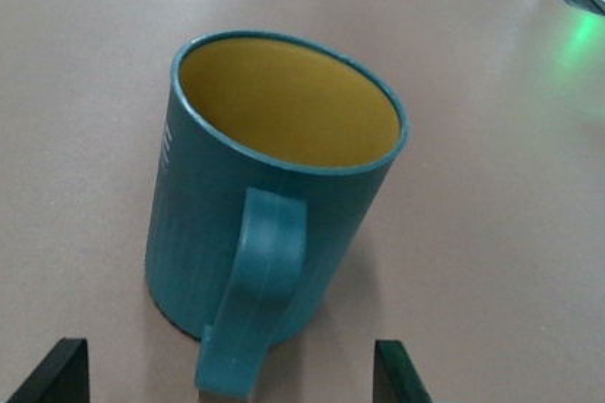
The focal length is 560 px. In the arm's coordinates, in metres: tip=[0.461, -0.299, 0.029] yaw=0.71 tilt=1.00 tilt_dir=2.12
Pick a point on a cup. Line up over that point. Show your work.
Cup: pixel (283, 134)
Spot straight below the gripper: (231, 356)
Error right in the image ~ 0.016 m
Error up in the image ~ 0.093 m
Image right, in the arm's axes = (cos(yaw), sin(yaw)) = (cos(0.71), sin(0.71)) = (0.758, 0.652)
Image up, in the arm's axes = (-sin(yaw), cos(yaw)) = (-0.652, 0.758)
Move = error right * image right + error up * image up = 0.016 * (0.758, 0.652) + 0.093 * (-0.652, 0.758) = (-0.049, 0.081) m
Goal = tip + move = (0.461, -0.299) + (-0.049, 0.081) = (0.412, -0.218) m
Length of the move = sqrt((-0.049)**2 + 0.081**2) = 0.095 m
Lined up before moving (within 0.02 m)? 0.095 >= 0.02, so no
